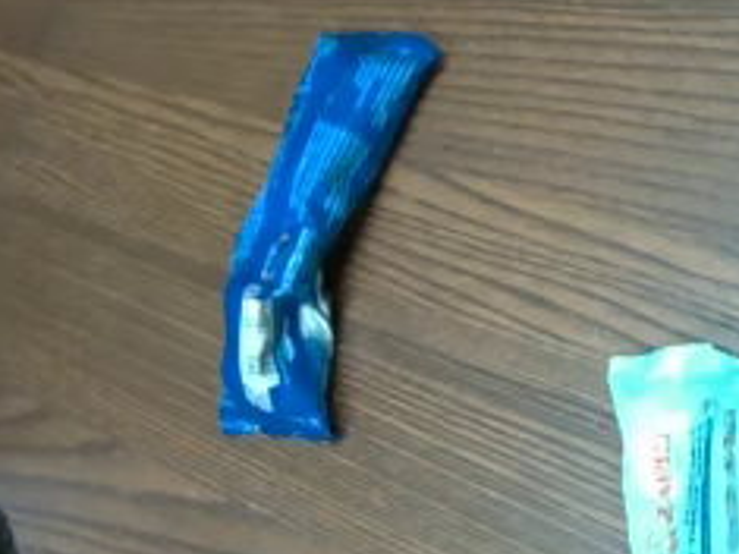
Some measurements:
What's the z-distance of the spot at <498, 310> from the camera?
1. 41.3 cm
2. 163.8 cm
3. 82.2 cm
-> 1
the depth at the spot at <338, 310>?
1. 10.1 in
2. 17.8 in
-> 2
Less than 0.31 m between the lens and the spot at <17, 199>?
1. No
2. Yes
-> 1
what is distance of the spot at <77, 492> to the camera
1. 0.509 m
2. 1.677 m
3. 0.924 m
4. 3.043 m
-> 1
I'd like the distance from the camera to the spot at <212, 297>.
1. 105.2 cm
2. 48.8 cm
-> 2
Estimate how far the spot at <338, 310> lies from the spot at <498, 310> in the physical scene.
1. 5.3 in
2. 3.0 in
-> 2
